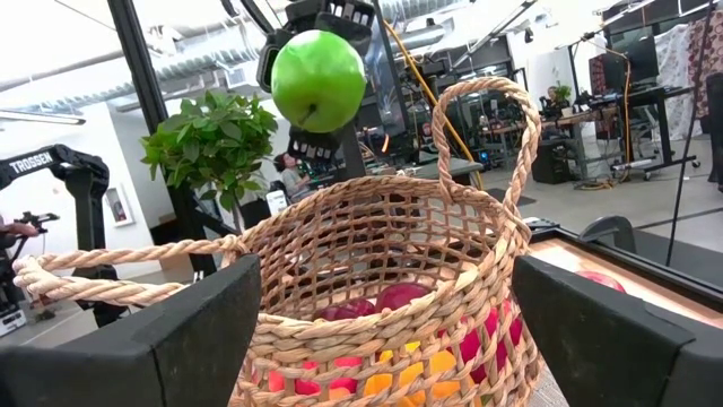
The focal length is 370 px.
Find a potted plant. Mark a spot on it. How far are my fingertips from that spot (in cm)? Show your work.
Where the fingertips would meet: at (395, 268), depth ~ 10.9 cm
Potted plant: at (207, 147), depth ~ 57.6 cm
Forward = object depth - fingertip depth = 57.6 - 10.9 = 46.7 cm
Right of the fingertips ~ -25.3 cm
Down from the fingertips ~ -11.2 cm
Distance = sqrt(forward**2 + right**2 + down**2) = sqrt(46.7**2 + (-25.3)**2 + (-11.2)**2) = 54.3 cm
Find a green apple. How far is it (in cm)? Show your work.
Position in the image: (318, 71)
Edges: (274, 62), (360, 99)
Size in the image = sqrt((360 - 274)**2 + (99 - 62)**2) = 94 px
True size ~ 8.5 cm
Distance from the camera = focal length * true size / size in the image = 370 * 8.5 / 94 = 33.5 cm
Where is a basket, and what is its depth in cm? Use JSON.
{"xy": [382, 231], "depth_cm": 47.0}
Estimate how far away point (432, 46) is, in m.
5.38
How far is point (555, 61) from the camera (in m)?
4.93
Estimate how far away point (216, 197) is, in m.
0.65
